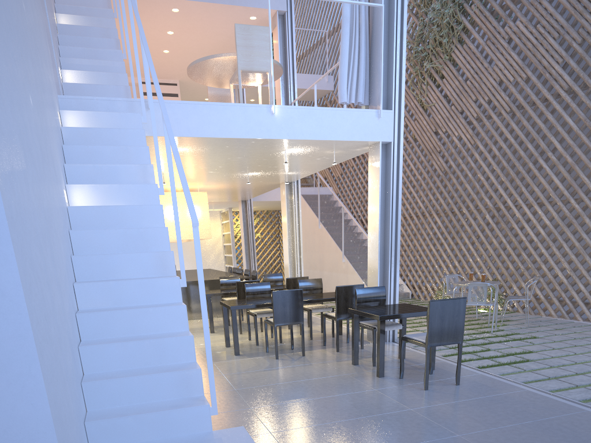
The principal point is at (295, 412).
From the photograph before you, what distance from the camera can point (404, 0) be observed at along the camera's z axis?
2.65 metres

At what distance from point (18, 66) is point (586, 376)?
2502 mm

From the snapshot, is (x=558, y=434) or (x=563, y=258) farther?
(x=563, y=258)

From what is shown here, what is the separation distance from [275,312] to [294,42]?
117 inches

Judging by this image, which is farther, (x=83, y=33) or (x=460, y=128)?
(x=460, y=128)

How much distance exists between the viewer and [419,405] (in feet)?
6.65

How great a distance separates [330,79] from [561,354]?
5439 mm

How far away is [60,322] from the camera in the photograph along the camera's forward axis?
1233 millimetres

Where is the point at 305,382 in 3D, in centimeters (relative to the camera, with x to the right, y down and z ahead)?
(5, -15, 244)

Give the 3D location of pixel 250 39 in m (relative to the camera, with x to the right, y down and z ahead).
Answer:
(-0.25, -2.04, 2.59)

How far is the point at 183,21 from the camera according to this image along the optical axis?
419cm

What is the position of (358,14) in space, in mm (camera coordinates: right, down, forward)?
(356, -2260, 2697)

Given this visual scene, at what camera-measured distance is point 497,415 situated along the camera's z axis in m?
1.88

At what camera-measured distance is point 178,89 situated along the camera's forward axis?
5672 mm

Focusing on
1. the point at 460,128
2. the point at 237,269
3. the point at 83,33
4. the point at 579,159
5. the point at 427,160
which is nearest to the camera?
the point at 83,33

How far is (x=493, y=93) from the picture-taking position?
13.5 ft

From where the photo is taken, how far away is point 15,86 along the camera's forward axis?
1110 mm

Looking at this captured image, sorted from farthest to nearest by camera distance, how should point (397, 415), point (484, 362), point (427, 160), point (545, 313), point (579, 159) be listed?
point (427, 160) > point (545, 313) > point (579, 159) > point (484, 362) > point (397, 415)

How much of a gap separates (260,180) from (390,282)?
196cm

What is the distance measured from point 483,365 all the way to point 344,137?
155 centimetres

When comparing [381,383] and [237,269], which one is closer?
[381,383]

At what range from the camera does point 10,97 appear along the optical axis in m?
1.03

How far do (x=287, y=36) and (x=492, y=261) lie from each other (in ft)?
8.87
